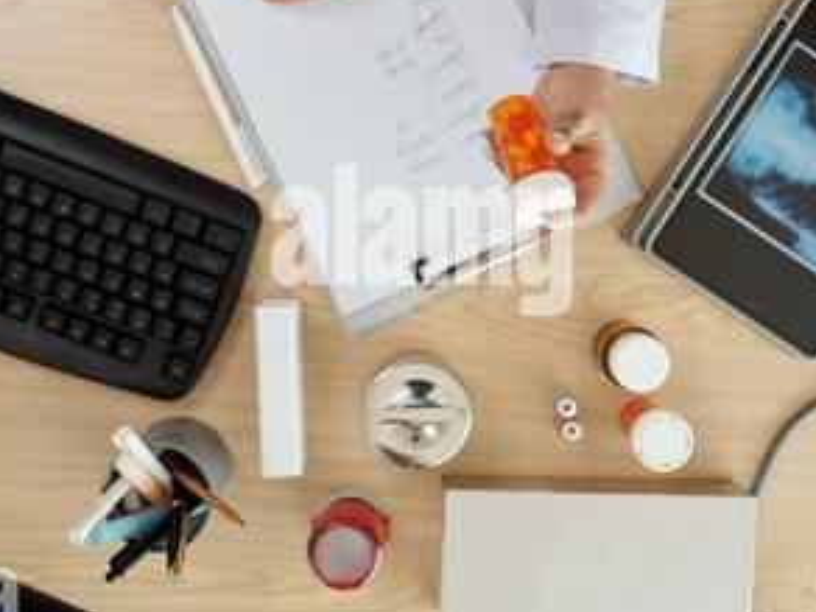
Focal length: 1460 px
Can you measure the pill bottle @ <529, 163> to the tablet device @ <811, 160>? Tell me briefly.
The Euclidean distance from the pill bottle @ <529, 163> to the tablet device @ <811, 160> measures 205 mm.
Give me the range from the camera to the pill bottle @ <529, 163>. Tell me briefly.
The range from the camera to the pill bottle @ <529, 163> is 919 mm.
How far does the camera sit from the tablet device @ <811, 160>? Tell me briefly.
In this image, the depth of the tablet device @ <811, 160> is roughly 982 mm.
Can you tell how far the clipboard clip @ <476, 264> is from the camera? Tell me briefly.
Seen from the camera, the clipboard clip @ <476, 264> lies at a depth of 980 mm.
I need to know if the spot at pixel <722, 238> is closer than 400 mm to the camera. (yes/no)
no
